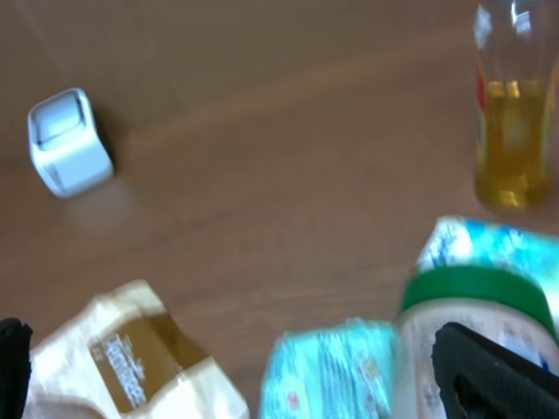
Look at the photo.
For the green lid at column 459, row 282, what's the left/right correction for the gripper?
Right: 3.9 in
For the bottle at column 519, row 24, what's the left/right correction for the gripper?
Right: 5.9 in
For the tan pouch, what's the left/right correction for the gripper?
Left: 3.3 in
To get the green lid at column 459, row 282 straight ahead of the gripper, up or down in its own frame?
Down
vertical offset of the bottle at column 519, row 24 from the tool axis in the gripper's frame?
Up: 2.6 in
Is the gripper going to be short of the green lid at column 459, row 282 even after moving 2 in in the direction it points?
Yes
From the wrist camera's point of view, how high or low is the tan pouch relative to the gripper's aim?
Down: 5.7 in
